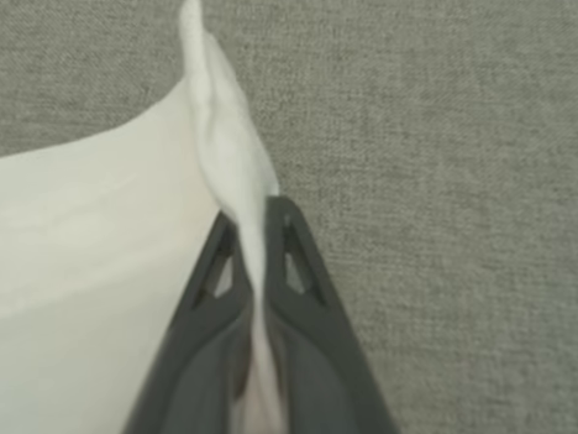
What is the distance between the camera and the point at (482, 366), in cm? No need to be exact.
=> Roughly 11 centimetres
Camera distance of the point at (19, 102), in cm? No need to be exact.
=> Roughly 12 centimetres
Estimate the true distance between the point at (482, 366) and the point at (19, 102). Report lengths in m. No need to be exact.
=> Roughly 0.10 metres
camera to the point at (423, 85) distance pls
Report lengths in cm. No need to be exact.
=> Roughly 13 centimetres
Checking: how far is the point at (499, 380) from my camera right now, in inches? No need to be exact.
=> Roughly 4 inches
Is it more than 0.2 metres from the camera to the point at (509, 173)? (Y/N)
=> N
